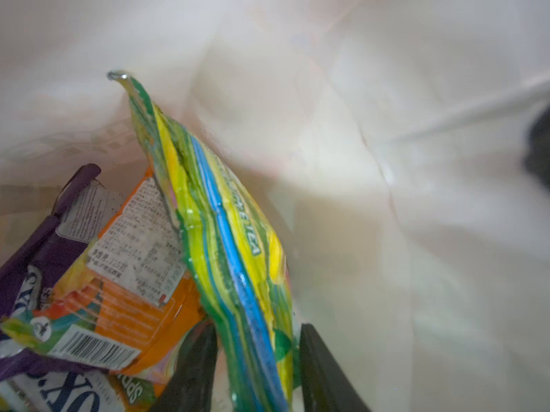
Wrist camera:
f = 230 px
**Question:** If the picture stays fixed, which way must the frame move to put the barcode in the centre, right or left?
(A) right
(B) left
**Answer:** (B)

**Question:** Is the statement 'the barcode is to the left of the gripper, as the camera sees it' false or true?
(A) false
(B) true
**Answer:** (B)

